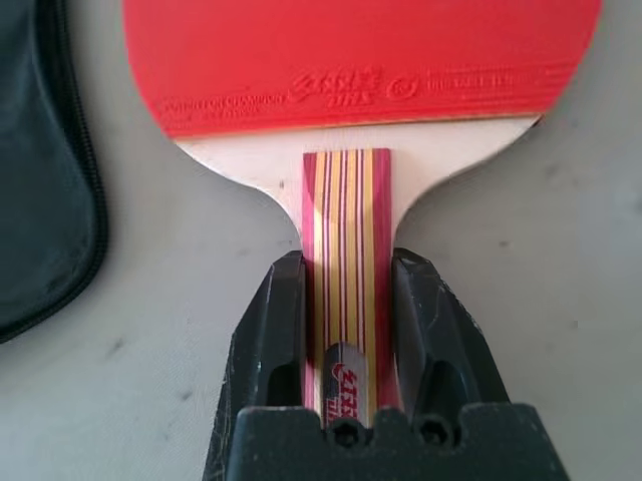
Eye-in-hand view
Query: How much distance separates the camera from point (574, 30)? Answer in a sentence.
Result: The camera sees point (574, 30) at a depth of 103 mm.
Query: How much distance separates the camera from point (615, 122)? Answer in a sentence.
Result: The camera sees point (615, 122) at a depth of 119 mm.
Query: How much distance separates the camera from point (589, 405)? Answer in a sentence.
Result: The camera sees point (589, 405) at a depth of 111 mm.
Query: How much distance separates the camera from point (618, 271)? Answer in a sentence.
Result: The camera sees point (618, 271) at a depth of 114 mm.
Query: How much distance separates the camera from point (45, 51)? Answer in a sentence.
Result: The camera sees point (45, 51) at a depth of 156 mm.
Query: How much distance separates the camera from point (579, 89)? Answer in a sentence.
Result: The camera sees point (579, 89) at a depth of 122 mm.
